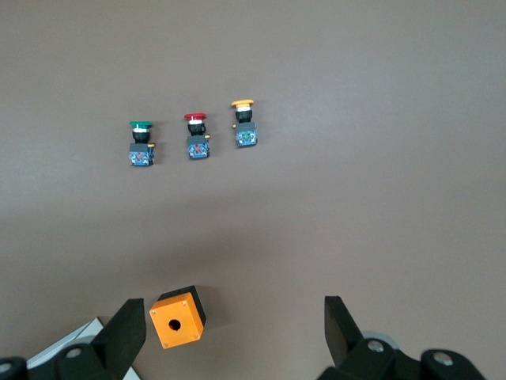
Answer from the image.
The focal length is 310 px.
the orange box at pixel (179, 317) distance (gripper tips) (centimetres)	42.8
